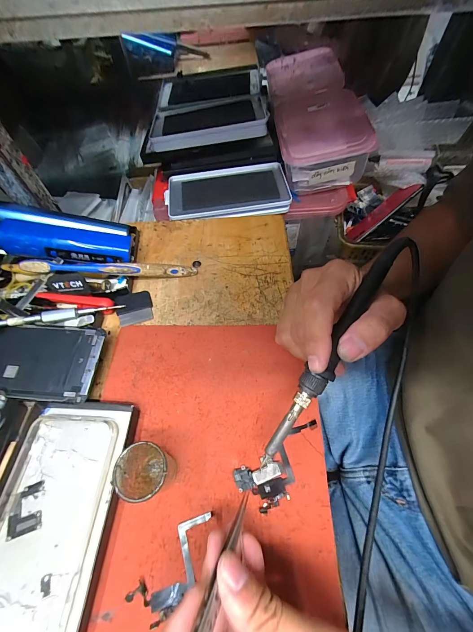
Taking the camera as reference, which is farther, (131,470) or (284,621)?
(131,470)

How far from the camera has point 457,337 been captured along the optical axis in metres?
0.293

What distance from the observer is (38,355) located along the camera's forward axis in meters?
0.274

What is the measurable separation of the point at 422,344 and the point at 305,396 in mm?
197

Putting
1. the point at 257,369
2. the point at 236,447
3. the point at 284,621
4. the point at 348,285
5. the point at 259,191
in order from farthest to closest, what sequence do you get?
1. the point at 259,191
2. the point at 257,369
3. the point at 236,447
4. the point at 348,285
5. the point at 284,621

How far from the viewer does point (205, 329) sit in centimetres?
30.1

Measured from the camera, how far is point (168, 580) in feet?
0.651

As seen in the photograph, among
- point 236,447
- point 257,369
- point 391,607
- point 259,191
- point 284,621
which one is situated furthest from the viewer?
point 259,191

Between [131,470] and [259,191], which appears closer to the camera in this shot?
[131,470]

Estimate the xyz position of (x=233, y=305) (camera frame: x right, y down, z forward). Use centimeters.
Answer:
(-0.4, -1.2, 32.1)

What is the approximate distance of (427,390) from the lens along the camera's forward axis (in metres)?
0.310

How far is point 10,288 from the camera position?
337mm

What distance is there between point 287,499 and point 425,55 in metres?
1.146

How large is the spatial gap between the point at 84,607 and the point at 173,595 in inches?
2.34

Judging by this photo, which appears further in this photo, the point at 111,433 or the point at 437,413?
the point at 437,413

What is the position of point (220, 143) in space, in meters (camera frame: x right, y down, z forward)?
(-0.024, -0.264, 0.430)

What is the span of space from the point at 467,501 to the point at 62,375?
412 mm

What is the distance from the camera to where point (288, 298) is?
0.826 ft

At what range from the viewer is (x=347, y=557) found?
35.1 centimetres

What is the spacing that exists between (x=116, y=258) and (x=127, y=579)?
28.8 centimetres

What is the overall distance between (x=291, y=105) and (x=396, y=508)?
585 millimetres

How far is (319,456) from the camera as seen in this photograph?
0.234 meters

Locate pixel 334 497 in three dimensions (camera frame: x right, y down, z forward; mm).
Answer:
(142, 264, 410)
